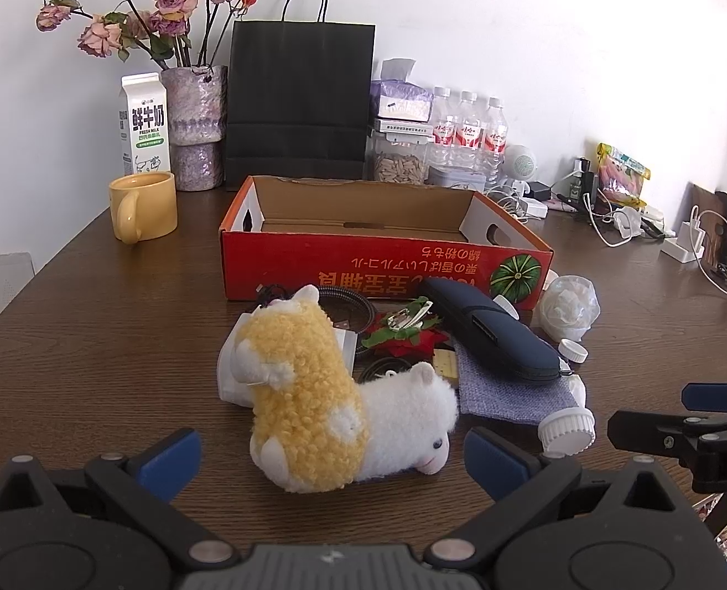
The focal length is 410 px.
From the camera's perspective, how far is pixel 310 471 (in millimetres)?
182

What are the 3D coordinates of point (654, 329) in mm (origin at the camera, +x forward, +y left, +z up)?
(439, -379, -35)

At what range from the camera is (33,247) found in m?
0.79

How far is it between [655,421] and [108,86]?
979mm

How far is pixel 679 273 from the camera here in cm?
67.0

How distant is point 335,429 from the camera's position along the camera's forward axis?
19.1cm

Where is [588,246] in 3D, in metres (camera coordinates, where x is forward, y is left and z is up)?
(0.688, -0.421, 0.097)

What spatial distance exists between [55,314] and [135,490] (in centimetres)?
37.3

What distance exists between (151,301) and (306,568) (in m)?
0.38

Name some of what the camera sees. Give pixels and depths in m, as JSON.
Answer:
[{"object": "empty red cardboard box", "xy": [380, 261], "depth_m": 0.379}, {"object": "yellow plush", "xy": [301, 396], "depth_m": 0.192}, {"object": "grey-blue cloth bag", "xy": [507, 396], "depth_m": 0.279}, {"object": "white plush", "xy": [407, 419], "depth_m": 0.214}, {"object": "white ribbed jar lid", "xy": [568, 430], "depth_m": 0.232}, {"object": "yellow mug", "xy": [141, 206], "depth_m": 0.473}]

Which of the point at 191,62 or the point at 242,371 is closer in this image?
the point at 242,371

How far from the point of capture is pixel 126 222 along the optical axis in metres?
0.43

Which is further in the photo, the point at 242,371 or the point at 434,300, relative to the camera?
the point at 434,300

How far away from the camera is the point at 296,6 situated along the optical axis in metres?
0.67

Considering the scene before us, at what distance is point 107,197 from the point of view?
2.569ft

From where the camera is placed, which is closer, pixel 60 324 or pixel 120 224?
pixel 60 324

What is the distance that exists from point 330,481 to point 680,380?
1.299 feet

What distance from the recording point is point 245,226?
44.7 centimetres
